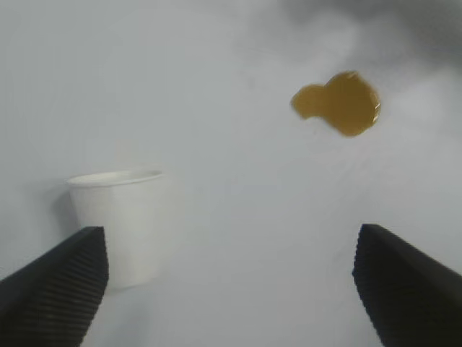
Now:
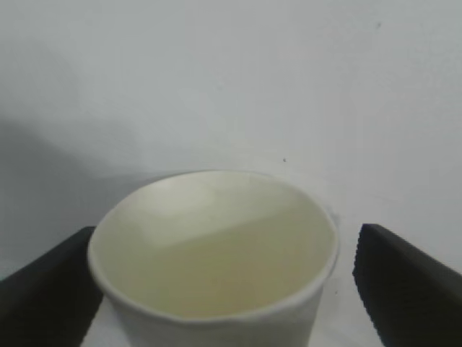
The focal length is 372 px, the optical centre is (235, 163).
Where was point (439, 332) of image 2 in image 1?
on the gripper
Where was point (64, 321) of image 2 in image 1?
on the gripper
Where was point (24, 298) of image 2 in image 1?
on the gripper
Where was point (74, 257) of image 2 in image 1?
on the gripper
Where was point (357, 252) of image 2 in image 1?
on the gripper
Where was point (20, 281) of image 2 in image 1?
on the gripper
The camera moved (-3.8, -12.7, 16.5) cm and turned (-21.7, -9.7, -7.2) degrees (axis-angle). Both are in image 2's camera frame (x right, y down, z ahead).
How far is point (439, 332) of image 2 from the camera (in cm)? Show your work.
In image 1: it moves with the camera, so can't triangulate
Estimated depth ≈ 8.1 cm
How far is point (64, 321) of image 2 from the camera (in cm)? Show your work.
In image 1: it moves with the camera, so can't triangulate
Estimated depth ≈ 9.6 cm
